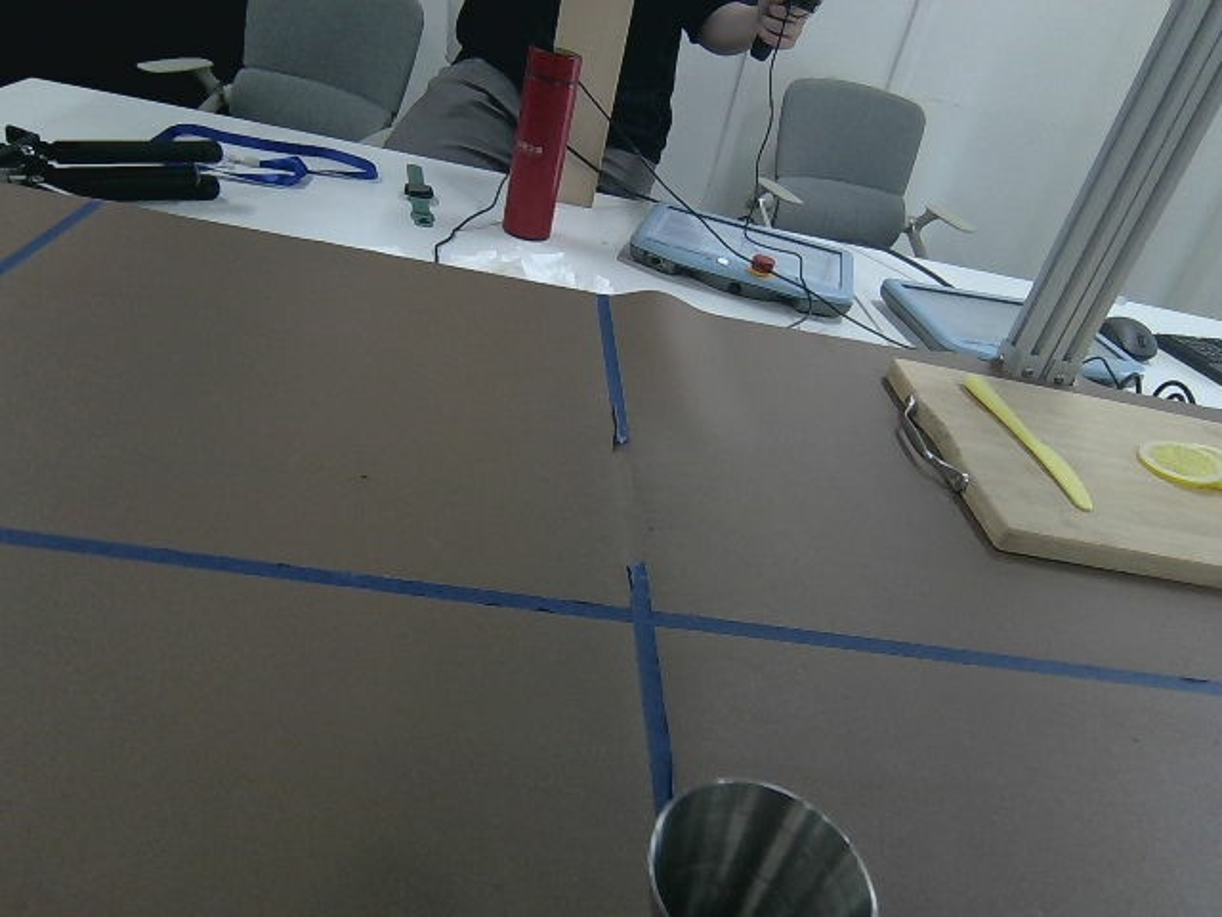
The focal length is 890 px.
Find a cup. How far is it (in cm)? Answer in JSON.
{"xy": [739, 849], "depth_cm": 20.6}
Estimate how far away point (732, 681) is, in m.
0.397
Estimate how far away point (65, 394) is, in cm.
46.9
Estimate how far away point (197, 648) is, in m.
0.348
